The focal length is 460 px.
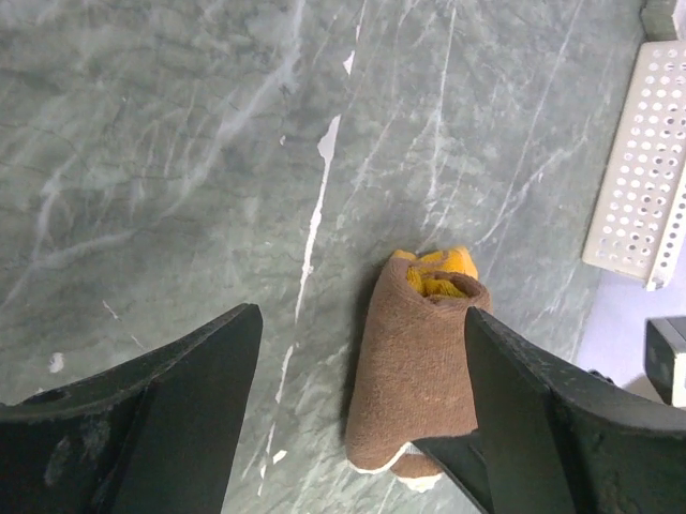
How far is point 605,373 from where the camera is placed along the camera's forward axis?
27.61 inches

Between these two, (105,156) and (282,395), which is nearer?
(105,156)

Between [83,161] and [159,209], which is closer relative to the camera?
[83,161]

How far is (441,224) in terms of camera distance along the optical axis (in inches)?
11.88

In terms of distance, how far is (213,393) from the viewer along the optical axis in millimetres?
112

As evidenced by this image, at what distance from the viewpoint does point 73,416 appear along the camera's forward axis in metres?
0.065

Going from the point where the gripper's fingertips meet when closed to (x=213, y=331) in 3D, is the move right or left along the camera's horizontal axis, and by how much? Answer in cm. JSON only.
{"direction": "left", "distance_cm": 3.8}

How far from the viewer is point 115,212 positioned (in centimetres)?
15.8

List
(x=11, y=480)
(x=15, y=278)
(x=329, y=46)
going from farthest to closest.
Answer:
(x=329, y=46)
(x=15, y=278)
(x=11, y=480)

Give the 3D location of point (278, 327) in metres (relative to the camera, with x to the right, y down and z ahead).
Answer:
(-0.030, 0.033, 0.222)

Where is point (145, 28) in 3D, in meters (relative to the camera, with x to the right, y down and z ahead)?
(-0.062, -0.072, 0.150)

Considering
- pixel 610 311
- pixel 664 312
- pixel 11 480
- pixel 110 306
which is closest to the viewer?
pixel 11 480

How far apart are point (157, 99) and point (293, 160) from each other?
0.062m

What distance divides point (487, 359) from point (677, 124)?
0.514 m

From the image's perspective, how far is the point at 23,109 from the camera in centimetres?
13.4

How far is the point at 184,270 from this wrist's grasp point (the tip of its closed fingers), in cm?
7.4

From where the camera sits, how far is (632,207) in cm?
49.8

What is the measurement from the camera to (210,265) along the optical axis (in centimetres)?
18.8

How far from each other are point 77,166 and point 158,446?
9.9 cm

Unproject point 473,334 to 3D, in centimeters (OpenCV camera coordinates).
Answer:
(3.9, 2.3, 13.6)

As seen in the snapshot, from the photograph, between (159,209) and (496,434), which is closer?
(496,434)

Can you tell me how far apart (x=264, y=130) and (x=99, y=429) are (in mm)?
143

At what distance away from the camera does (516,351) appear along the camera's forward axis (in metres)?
0.099

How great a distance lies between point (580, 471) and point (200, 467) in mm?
79

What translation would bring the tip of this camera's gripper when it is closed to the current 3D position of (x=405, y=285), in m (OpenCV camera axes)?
(0.026, -0.004, 0.087)

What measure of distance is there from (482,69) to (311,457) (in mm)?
261

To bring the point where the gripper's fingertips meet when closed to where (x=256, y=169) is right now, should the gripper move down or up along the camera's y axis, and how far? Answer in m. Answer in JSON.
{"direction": "up", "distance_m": 0.054}
